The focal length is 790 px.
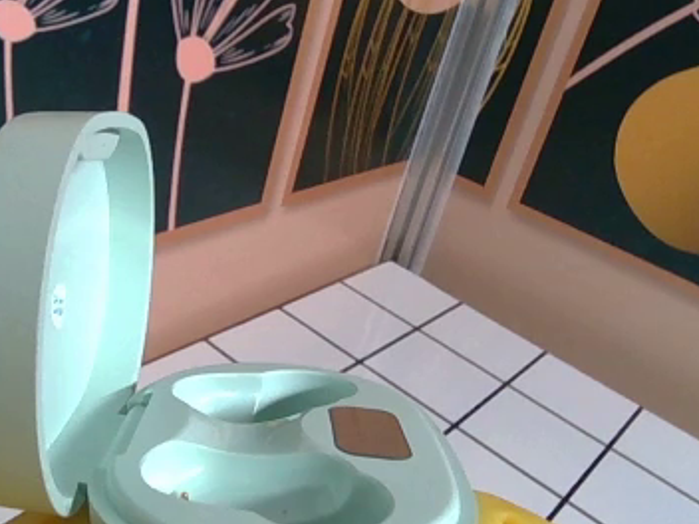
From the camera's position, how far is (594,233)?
827mm

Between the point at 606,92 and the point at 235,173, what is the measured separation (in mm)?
386

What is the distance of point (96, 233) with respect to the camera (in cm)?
10.2

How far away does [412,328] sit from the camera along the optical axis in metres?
0.785

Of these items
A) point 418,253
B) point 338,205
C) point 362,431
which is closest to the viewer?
point 362,431

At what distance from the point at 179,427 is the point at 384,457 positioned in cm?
2.3

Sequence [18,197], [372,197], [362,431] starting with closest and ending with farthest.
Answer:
1. [18,197]
2. [362,431]
3. [372,197]

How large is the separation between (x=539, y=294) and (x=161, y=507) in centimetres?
83.3

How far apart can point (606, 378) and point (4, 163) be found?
2.804ft

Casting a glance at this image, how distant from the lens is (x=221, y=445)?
3.40 inches

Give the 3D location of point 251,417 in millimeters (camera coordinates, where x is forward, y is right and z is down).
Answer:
(103, -13, 21)

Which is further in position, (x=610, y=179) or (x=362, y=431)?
(x=610, y=179)

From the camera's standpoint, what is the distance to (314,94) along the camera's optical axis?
0.666m

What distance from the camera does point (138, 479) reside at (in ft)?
0.247

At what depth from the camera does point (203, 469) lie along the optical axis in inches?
3.31

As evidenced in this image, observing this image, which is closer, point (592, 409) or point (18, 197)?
point (18, 197)

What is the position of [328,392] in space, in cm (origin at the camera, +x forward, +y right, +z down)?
(10.7, -0.3, 1.8)

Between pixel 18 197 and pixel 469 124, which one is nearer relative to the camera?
pixel 18 197

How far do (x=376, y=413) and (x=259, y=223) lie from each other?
0.599 meters

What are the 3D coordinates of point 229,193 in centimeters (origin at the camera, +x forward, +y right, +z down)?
(63.1, -9.8, -5.6)

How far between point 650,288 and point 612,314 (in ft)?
0.152

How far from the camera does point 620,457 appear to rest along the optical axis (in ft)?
2.283

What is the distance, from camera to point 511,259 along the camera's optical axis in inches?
34.80
